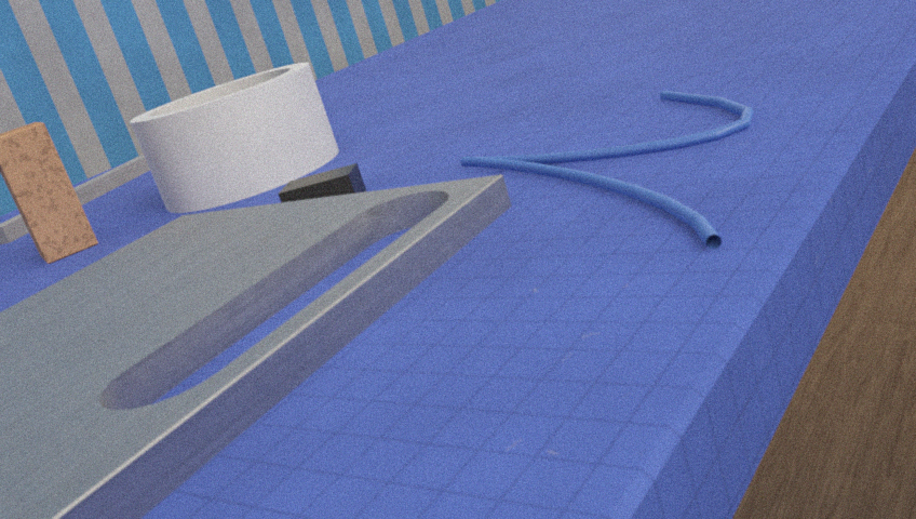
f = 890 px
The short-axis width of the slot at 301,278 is 0.03 metres.
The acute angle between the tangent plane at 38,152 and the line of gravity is 0°.
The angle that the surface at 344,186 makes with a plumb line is 0°.
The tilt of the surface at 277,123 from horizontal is 90°.
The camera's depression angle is 19°.
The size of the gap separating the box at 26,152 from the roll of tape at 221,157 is 0.04 metres.
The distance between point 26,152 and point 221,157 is 0.09 metres.
